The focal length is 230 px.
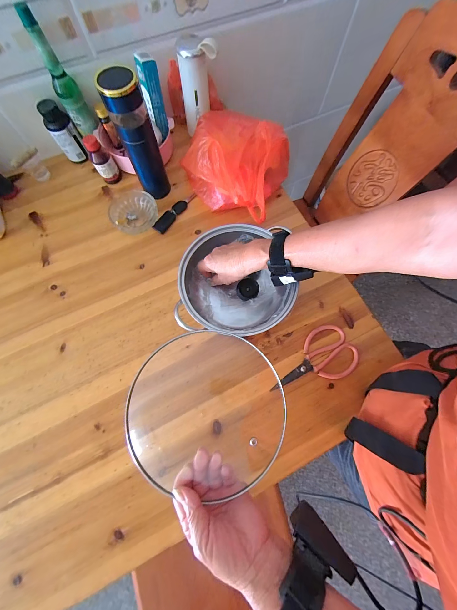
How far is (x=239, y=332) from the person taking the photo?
1.275ft

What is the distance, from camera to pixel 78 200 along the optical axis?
1.815 feet

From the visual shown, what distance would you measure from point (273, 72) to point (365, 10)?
0.941 ft

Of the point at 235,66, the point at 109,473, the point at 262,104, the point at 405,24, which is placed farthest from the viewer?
the point at 262,104

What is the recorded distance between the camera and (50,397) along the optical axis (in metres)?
0.425

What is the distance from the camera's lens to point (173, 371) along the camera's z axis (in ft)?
1.431

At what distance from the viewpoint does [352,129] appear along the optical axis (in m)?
0.716

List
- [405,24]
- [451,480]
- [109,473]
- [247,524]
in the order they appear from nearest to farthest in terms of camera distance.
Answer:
[451,480], [247,524], [109,473], [405,24]

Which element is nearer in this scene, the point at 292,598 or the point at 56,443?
the point at 292,598

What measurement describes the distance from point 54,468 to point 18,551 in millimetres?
116

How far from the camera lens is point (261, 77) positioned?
0.718 meters

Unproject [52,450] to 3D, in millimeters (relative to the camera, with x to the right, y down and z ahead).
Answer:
(-307, 253, 399)

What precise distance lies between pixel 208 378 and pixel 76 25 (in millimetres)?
699

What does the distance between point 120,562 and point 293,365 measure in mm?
411

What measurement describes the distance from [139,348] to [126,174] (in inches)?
17.21

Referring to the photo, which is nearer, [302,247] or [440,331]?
[302,247]

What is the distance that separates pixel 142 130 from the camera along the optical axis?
40.7 cm

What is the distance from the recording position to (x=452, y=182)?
518 millimetres

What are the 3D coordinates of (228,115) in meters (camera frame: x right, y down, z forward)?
(0.000, -0.428, 0.519)

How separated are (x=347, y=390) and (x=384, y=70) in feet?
2.580

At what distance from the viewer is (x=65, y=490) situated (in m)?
0.380

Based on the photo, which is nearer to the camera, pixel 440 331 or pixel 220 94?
pixel 220 94

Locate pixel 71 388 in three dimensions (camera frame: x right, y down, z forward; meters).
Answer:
(-0.294, 0.156, 0.430)
